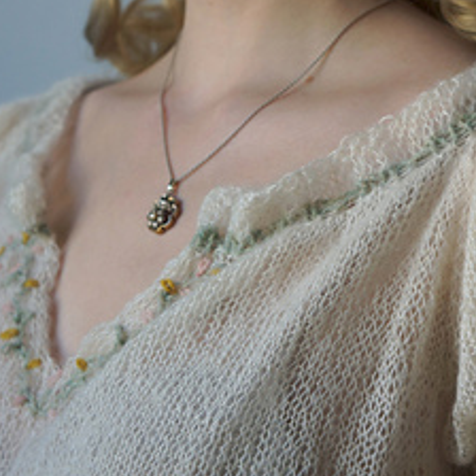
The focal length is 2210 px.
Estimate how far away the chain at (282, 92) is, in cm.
97.5
